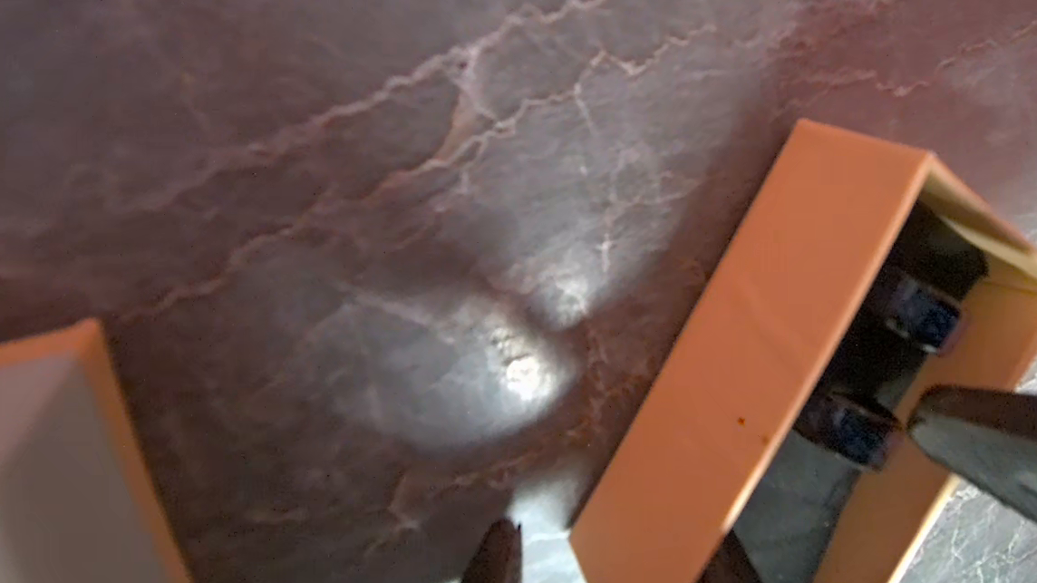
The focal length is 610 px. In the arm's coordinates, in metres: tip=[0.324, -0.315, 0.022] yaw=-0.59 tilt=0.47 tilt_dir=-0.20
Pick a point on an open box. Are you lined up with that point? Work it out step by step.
Open box: pixel (732, 342)
Going straight down, the gripper lands at: (608, 548)
Error right in the picture ≈ 0.019 m
Error up in the picture ≈ 0.032 m
Picture right, in the arm's axes = (cos(yaw), sin(yaw)) = (cos(-0.59), sin(-0.59)) = (0.831, -0.556)
Picture up, in the arm's axes = (-sin(yaw), cos(yaw)) = (0.556, 0.831)
Move = error right × picture right + error up × picture up = 0.019 × (0.831, -0.556) + 0.032 × (0.556, 0.831) = (0.034, 0.016) m
New position = tip + move = (0.324, -0.315) + (0.034, 0.016) = (0.358, -0.299) m
Length of the move = √(0.034² + 0.016²) = 0.038 m
Lined up (within 0.02 m)? 0.038 ≥ 0.02, so no
